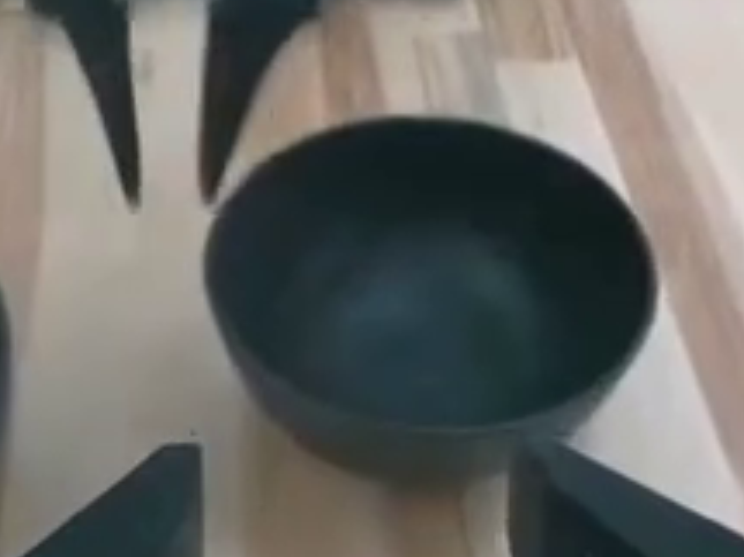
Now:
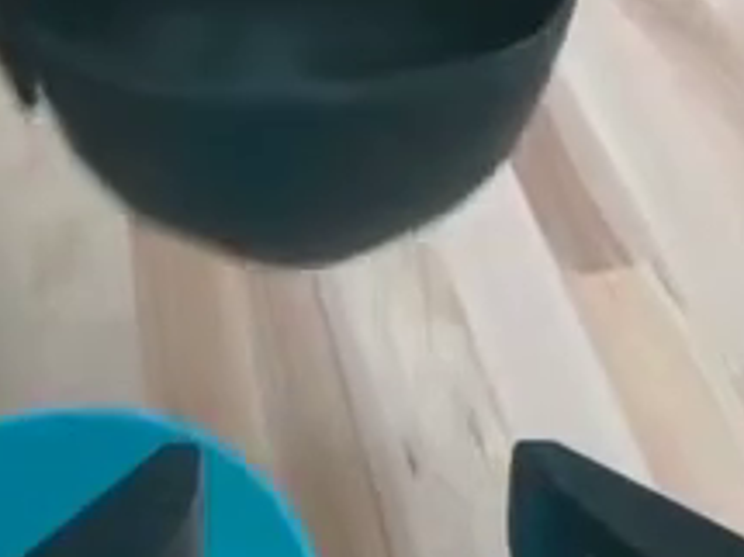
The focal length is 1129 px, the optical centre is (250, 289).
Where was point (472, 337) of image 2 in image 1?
out of view
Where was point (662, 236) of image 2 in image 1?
out of view
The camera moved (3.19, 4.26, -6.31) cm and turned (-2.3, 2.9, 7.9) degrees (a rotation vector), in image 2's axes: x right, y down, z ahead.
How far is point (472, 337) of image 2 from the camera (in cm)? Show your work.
Match in image 1: out of view, so can't triangulate
Depth: about 44.9 cm
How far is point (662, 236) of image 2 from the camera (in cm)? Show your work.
Match in image 1: out of view, so can't triangulate
Depth: about 47.4 cm
